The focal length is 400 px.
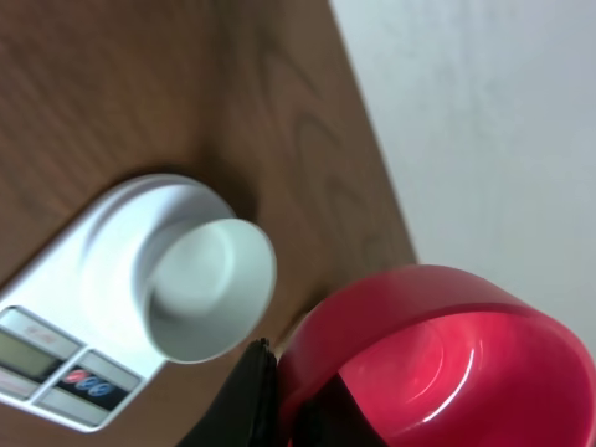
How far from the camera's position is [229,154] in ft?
1.273

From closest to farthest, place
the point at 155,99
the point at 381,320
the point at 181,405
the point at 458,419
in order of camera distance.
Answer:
1. the point at 381,320
2. the point at 458,419
3. the point at 155,99
4. the point at 181,405

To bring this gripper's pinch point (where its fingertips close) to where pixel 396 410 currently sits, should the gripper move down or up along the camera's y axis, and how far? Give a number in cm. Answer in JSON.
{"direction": "down", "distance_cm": 2.1}

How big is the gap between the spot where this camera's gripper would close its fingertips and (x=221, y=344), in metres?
0.261

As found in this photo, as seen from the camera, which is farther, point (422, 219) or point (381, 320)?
point (422, 219)

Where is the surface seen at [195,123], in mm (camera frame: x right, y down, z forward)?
(-90, -88, 353)

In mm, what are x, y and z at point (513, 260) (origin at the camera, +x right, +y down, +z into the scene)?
(310, 53, 585)

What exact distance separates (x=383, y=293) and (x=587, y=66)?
36.0 centimetres

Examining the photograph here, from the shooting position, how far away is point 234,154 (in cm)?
39.3

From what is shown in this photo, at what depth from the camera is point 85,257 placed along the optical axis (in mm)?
285

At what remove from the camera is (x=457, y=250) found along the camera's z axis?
0.655 metres

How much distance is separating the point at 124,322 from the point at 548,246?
19.92 inches

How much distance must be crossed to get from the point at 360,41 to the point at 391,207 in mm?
275

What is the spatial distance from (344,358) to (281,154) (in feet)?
1.241

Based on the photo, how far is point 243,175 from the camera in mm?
409

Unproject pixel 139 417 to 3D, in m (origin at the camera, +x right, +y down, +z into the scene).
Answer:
(-0.158, 0.194, 0.397)

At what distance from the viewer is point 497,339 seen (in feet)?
0.349

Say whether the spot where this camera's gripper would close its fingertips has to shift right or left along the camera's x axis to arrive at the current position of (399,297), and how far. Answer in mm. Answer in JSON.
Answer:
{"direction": "right", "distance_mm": 23}

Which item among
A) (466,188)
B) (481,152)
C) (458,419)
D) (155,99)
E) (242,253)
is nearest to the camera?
(458,419)

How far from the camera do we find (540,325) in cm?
8.6

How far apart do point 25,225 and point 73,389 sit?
0.139m

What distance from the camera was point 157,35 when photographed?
1.013 feet

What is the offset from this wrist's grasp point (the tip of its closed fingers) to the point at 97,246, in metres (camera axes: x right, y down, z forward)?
(-0.141, -0.017, 0.189)

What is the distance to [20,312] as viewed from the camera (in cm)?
27.2

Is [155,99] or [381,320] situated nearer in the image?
[381,320]

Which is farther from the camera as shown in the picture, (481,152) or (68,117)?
(481,152)

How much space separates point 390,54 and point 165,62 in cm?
24.2
